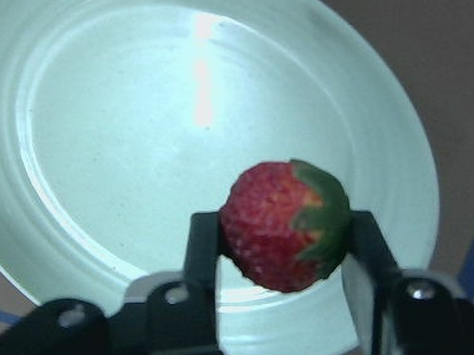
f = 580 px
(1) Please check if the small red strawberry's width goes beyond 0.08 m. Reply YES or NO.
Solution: NO
